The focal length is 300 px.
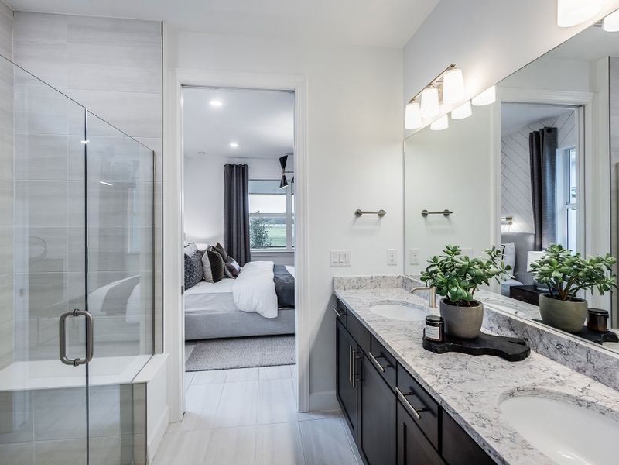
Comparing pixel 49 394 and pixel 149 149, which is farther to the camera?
pixel 149 149

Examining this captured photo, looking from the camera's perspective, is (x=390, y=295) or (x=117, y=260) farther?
(x=390, y=295)

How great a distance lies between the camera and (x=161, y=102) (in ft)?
6.26

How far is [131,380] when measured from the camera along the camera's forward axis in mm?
1661

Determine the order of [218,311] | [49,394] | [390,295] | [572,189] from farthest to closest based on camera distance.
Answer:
[218,311] → [390,295] → [49,394] → [572,189]

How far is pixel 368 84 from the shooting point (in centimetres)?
218

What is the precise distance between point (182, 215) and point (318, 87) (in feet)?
4.24

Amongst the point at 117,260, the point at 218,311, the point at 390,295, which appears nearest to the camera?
the point at 117,260

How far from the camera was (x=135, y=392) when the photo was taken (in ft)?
5.40

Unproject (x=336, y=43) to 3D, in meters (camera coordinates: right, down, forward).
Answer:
(0.18, -1.33, 2.13)

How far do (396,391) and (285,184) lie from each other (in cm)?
446

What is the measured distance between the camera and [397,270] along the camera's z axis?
224 centimetres

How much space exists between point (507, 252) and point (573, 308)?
0.34 metres

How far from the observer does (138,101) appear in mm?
1881

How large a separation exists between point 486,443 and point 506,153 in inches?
46.4

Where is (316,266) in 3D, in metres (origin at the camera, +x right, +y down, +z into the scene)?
(0.05, 0.24, 2.13)

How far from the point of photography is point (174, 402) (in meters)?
1.98

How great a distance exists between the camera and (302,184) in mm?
2099

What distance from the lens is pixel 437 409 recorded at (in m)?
0.88

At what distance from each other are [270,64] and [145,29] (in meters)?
0.80

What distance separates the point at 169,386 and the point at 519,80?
2535mm

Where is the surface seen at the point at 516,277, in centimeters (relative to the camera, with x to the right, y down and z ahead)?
(89, 19, 133)

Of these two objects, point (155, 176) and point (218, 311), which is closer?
point (155, 176)
